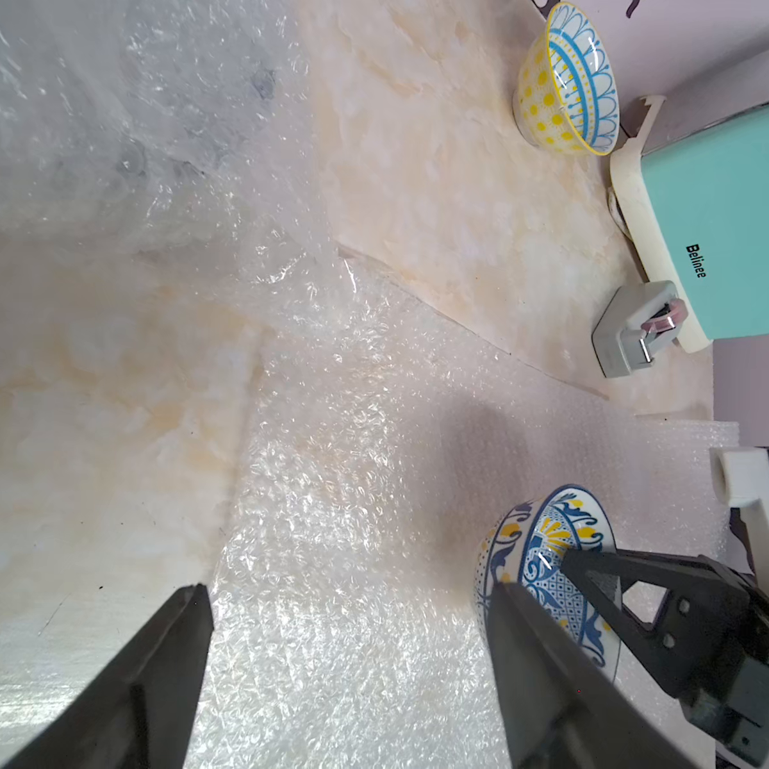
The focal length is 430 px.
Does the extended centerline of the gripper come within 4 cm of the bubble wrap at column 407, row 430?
No
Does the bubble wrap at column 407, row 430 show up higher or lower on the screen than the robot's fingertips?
Higher
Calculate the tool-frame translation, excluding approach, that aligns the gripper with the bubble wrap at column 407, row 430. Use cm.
4.2 cm to the right; 7.0 cm down
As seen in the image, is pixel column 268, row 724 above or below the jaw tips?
Below
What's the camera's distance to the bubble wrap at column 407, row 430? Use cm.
28.1 cm
